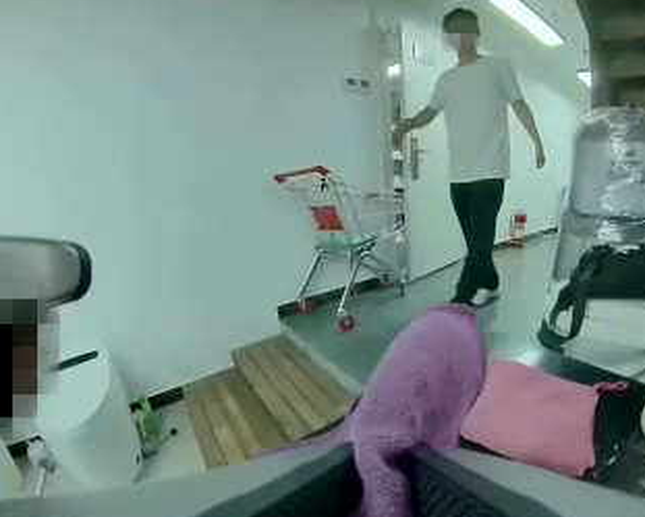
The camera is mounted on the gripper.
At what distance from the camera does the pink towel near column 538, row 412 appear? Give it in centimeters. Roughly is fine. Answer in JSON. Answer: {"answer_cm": 24}
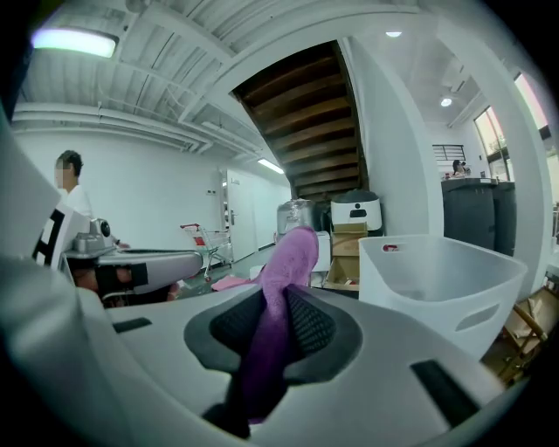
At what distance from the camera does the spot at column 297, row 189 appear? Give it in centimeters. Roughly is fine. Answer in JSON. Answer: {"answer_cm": 261}
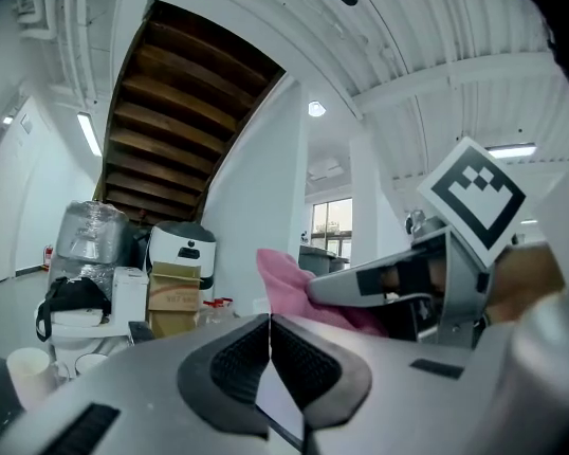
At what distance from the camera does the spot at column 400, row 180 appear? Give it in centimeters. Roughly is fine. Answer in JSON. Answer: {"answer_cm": 265}
